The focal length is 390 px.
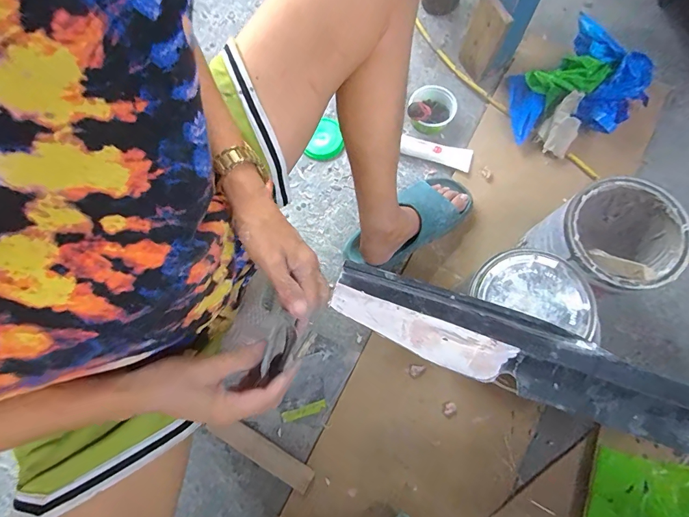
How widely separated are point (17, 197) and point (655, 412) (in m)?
0.63

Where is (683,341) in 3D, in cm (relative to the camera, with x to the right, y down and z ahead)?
(60.5, 14.8, 68.8)

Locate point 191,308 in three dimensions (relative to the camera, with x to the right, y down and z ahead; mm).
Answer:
(-139, 45, 351)

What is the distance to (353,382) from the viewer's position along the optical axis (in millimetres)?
689

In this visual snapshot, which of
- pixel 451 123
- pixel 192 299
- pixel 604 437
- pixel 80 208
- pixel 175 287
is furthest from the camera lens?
pixel 451 123

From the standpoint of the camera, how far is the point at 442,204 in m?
0.70

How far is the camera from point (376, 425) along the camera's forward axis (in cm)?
66.7

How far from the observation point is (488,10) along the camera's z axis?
718mm

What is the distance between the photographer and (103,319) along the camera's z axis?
0.26 meters

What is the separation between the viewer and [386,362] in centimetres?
69.3

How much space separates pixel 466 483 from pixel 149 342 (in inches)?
22.17

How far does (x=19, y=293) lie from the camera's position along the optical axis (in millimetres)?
200

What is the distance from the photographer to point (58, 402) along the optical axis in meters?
0.32

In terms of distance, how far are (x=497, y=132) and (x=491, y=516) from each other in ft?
2.32

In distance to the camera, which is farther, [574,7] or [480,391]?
[574,7]

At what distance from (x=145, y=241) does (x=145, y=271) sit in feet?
0.07

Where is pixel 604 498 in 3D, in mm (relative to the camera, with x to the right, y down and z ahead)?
(412, 380, 610)

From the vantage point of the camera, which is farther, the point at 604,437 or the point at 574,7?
the point at 574,7

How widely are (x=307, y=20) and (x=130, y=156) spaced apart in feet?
0.98

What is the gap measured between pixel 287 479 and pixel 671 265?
2.135 feet

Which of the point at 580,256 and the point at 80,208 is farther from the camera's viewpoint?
the point at 580,256

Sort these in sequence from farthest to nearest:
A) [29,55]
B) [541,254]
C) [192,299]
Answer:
1. [541,254]
2. [192,299]
3. [29,55]

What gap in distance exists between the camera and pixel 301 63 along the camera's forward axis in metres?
0.46
